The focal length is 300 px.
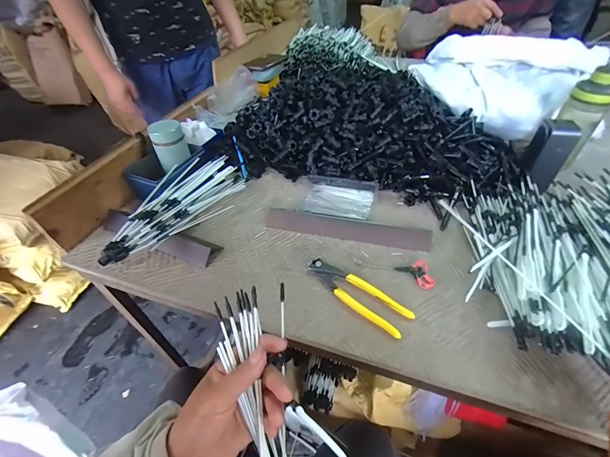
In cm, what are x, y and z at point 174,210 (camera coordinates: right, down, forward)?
(-22.1, -3.0, 50.6)

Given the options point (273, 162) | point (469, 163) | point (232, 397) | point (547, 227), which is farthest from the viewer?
point (273, 162)

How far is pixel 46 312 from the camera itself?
143.4cm

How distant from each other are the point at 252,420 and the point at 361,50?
1251 millimetres

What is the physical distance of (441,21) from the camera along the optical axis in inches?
44.64

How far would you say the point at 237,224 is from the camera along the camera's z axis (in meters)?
0.555

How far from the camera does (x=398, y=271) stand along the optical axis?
467 mm

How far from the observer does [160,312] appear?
4.418 feet

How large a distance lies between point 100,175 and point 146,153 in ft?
0.374

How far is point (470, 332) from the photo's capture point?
393mm

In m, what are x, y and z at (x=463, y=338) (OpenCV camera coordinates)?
(0.205, 0.142, 0.388)

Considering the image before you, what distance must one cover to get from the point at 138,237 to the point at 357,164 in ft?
1.400

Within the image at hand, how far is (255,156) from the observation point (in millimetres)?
710

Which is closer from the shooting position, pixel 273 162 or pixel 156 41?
pixel 273 162

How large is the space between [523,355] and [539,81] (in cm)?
59.4

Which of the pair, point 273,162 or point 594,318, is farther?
point 273,162

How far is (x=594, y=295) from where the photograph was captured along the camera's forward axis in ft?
1.164

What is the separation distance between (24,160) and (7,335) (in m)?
0.811

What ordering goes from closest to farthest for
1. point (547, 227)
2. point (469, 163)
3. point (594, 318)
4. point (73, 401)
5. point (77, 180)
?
point (594, 318), point (547, 227), point (77, 180), point (469, 163), point (73, 401)

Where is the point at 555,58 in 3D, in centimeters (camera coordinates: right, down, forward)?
(54.9, -37.4, 65.6)

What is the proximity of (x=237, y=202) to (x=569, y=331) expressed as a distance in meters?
0.540

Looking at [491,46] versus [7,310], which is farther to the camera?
[7,310]

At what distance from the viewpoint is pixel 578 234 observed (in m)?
0.422
